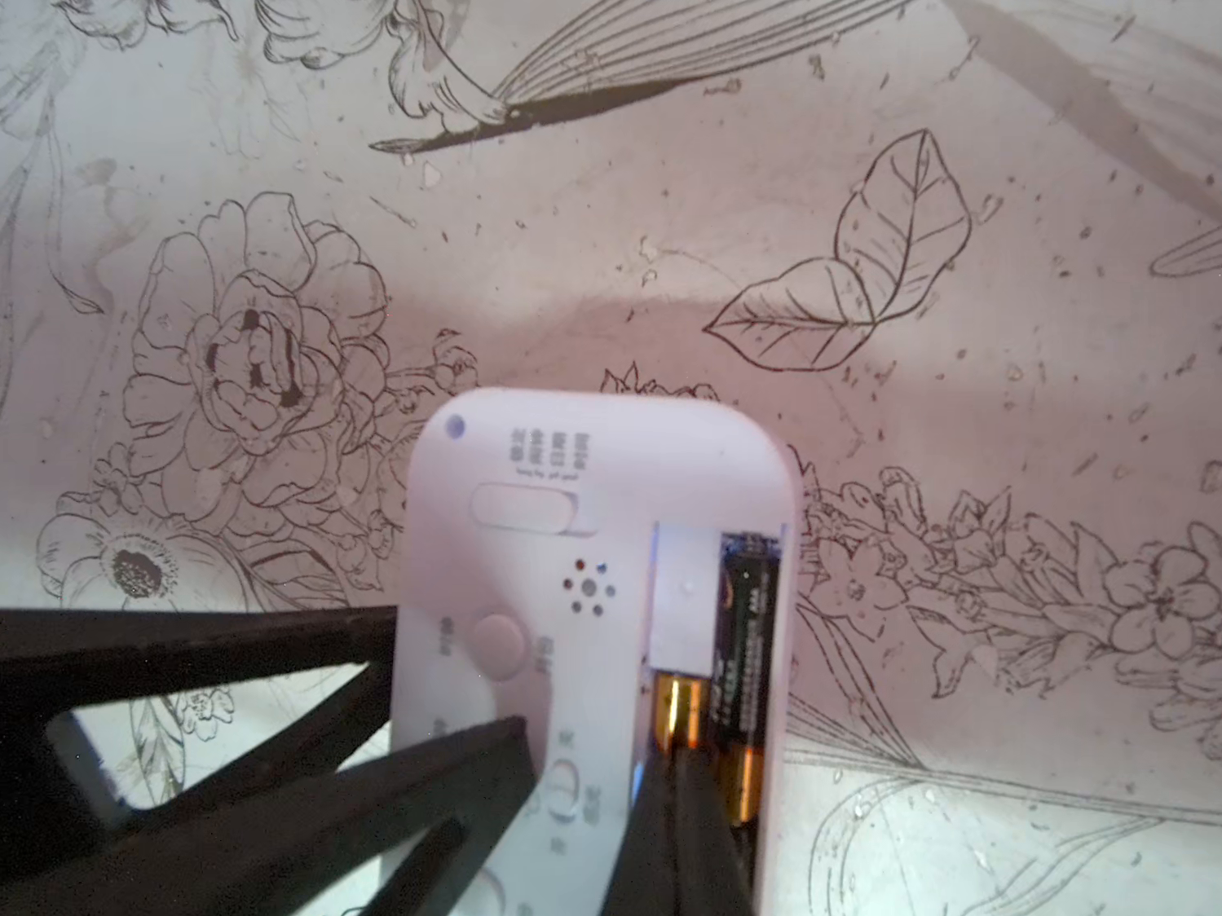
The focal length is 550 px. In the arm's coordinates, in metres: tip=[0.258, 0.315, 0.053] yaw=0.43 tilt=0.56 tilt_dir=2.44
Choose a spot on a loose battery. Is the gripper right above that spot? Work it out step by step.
Loose battery: pixel (677, 702)
Spot straight below the gripper: (722, 696)
Offset right in the picture ~ 0.000 m
Offset up in the picture ~ 0.013 m
Picture right, in the arm's axes = (cos(yaw), sin(yaw)) = (cos(0.43), sin(0.43)) = (0.909, 0.417)
Picture up, in the arm's axes = (-sin(yaw), cos(yaw)) = (-0.417, 0.909)
Move = offset right * picture right + offset up * picture up = 0.000 * (0.909, 0.417) + 0.013 * (-0.417, 0.909) = (-0.005, 0.012) m
New position = tip + move = (0.258, 0.315) + (-0.005, 0.012) = (0.253, 0.327) m
Distance to move = sqrt((-0.005)**2 + 0.012**2) = 0.013 m
Lined up (within 0.02 m)? 0.013 < 0.02, so yes
